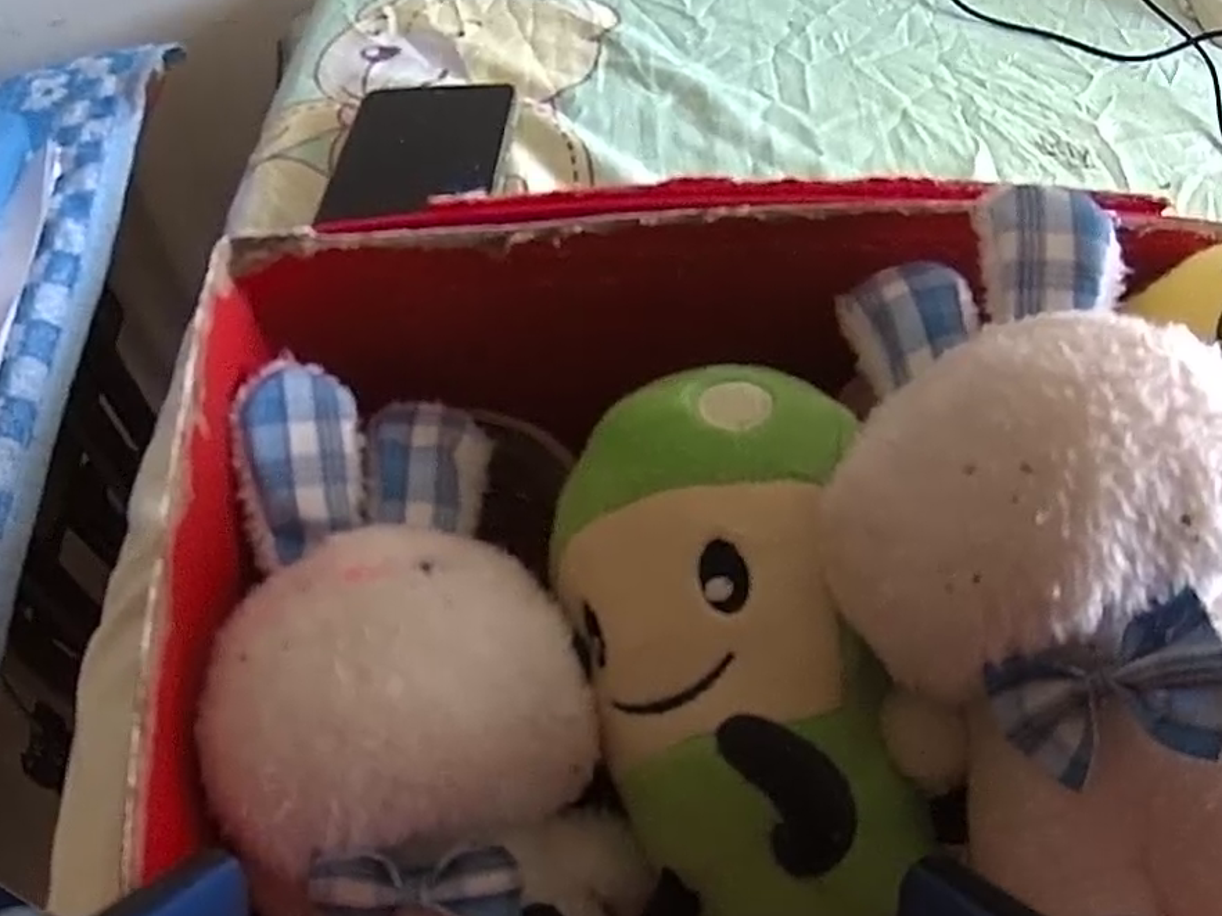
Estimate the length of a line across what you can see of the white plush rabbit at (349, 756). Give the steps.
Actual span ≈ 7.3 cm
Endpoints: (209, 803), (584, 678)
Span in the image = √((584 − 209)² + (803 − 678)²) = 395 px
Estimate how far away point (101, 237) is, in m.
0.441
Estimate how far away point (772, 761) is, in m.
0.158
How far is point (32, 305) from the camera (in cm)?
40.8
